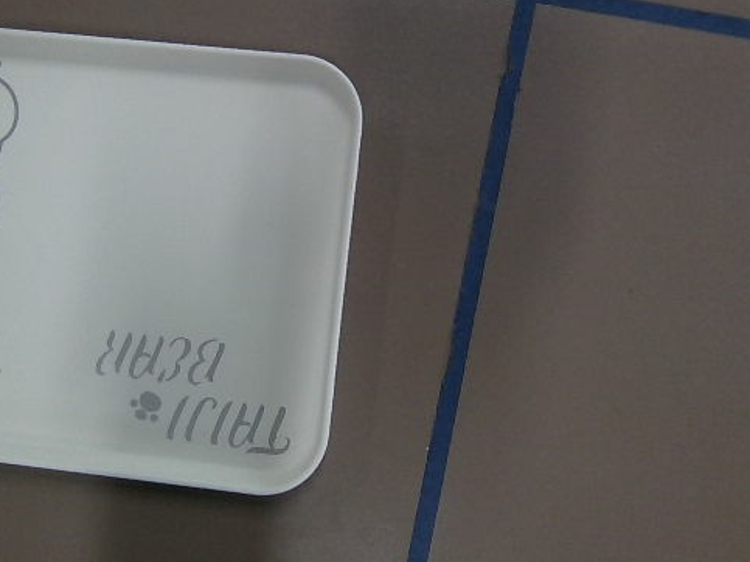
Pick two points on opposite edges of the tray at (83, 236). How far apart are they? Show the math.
Physical size ≈ 22.5 cm
Opposite edges: (53, 468), (91, 38)
Size in pixels = √((91 - 53)² + (468 - 38)²) = 432 px
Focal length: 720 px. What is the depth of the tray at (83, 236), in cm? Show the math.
Depth = focal length · physical size / size in pixels = 720 · 22.5 / 432 = 37.5 cm
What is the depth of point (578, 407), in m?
0.36
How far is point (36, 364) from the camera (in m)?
0.38
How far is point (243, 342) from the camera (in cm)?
37.0
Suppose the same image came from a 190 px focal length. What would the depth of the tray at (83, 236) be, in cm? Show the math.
Depth = focal length · physical size / size in pixels = 190 · 22.5 / 432 = 9.9 cm
